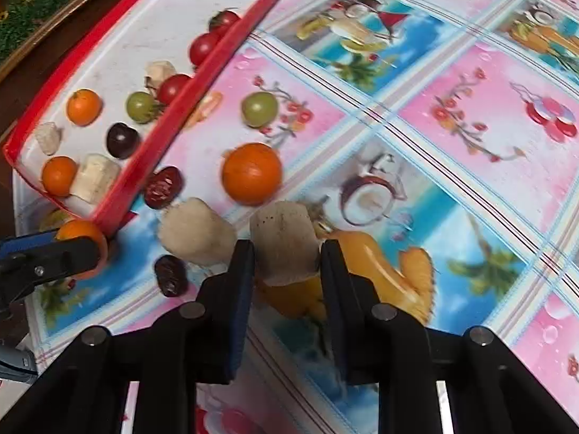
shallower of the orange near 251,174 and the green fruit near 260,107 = orange
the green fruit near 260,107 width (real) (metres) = 0.025
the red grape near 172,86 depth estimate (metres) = 0.230
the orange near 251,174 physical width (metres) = 0.034
